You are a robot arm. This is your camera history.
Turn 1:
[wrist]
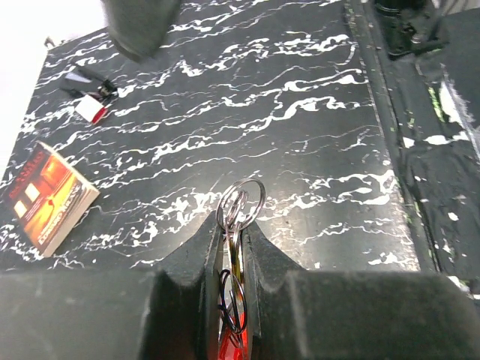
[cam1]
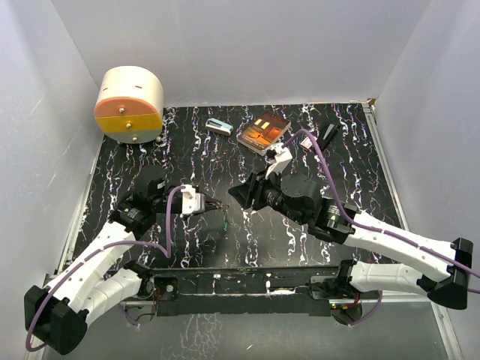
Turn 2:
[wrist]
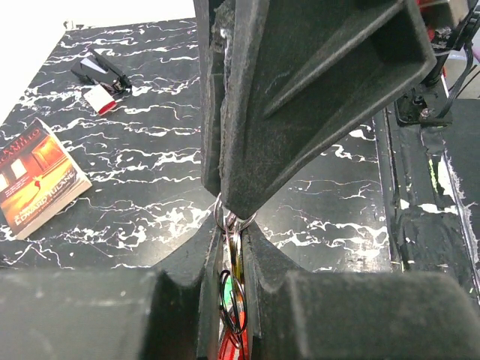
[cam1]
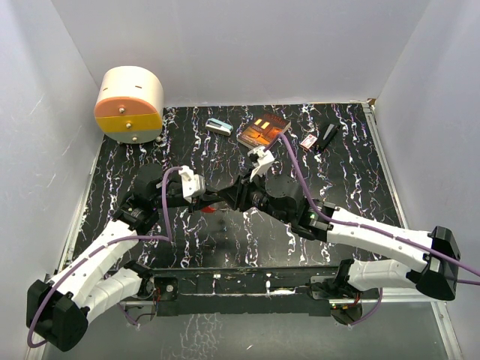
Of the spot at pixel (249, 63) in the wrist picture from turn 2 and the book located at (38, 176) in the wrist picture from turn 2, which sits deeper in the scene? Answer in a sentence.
I think the book located at (38, 176) in the wrist picture from turn 2.

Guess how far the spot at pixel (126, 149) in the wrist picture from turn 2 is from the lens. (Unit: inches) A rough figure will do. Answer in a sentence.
I'd say 19 inches.

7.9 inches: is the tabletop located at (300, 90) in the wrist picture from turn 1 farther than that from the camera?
yes

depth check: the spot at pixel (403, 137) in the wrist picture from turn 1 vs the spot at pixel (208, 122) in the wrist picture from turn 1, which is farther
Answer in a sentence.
The spot at pixel (208, 122) in the wrist picture from turn 1 is the farther one.

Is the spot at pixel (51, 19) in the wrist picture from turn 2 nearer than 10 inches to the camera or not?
no

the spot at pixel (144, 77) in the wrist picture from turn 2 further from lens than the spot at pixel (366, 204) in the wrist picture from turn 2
yes

